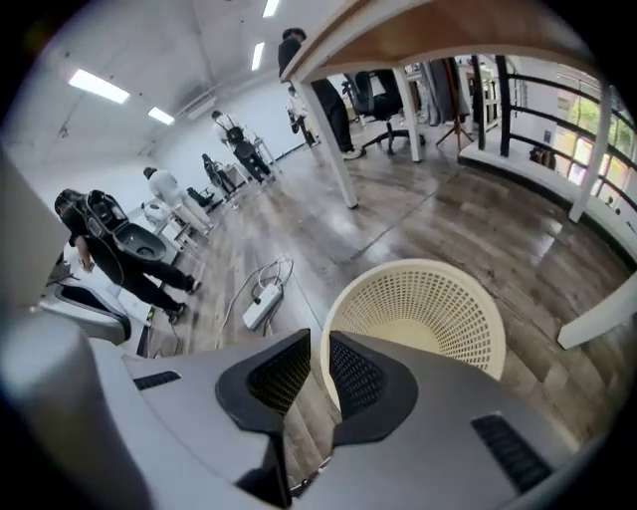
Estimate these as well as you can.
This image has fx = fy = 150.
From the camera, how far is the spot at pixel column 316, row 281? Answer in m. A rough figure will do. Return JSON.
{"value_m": 0.64}
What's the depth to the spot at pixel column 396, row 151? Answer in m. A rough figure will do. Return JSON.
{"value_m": 1.15}
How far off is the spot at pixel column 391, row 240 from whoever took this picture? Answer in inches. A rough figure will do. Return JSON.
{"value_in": 24}
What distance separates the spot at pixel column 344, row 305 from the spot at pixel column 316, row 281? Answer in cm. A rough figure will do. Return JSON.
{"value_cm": 39}
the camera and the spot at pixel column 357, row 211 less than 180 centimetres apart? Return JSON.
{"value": true}
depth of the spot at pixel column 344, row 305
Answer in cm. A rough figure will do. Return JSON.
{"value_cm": 26}
